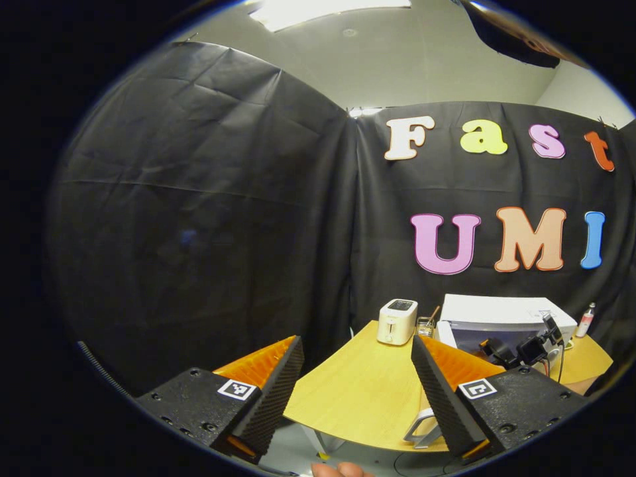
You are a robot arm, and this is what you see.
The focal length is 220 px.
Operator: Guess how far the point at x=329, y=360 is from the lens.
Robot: 23.1 in
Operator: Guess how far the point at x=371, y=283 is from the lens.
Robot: 38.6 in
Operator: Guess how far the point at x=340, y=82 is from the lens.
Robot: 53.5 in
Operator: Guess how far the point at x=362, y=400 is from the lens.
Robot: 14.9 in
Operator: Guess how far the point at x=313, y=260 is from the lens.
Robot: 33.1 in
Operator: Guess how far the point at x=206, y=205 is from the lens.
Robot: 20.5 in
